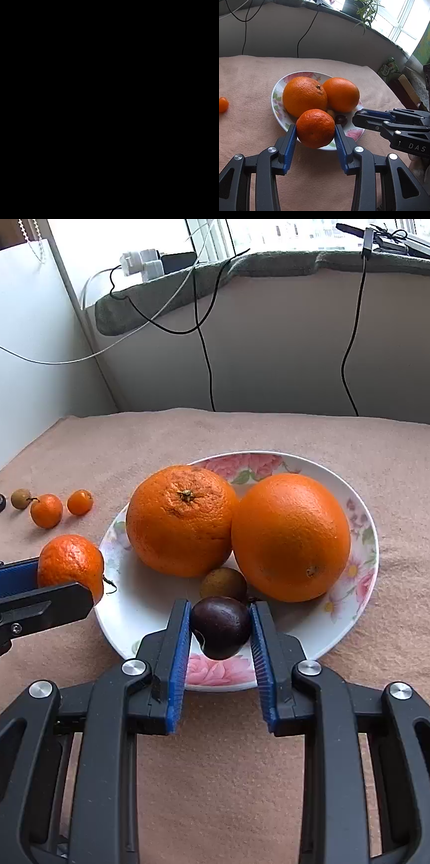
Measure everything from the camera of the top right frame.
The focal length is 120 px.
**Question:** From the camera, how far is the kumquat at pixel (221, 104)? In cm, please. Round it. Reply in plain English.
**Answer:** Its depth is about 15 centimetres.

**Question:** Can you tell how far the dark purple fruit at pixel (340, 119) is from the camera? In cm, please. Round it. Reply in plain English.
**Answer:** Estimated at 20 centimetres.

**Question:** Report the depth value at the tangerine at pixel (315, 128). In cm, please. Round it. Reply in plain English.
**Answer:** That's 10 centimetres.

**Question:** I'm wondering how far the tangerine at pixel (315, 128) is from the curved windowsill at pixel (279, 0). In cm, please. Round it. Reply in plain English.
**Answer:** Best guess: 44 centimetres.

